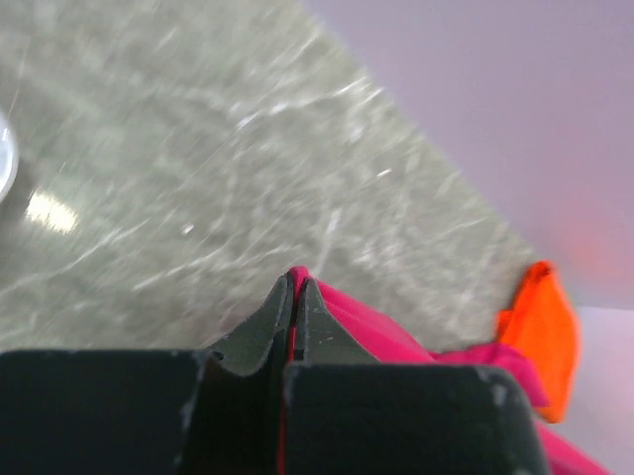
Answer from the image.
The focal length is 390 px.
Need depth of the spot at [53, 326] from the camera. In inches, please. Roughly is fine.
11 in

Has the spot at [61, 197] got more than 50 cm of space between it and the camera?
nope

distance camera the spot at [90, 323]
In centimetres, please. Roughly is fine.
30 cm

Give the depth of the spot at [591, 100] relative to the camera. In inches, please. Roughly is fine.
15 in

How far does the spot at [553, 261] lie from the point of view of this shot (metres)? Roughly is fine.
0.71 m

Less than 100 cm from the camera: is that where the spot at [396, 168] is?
yep

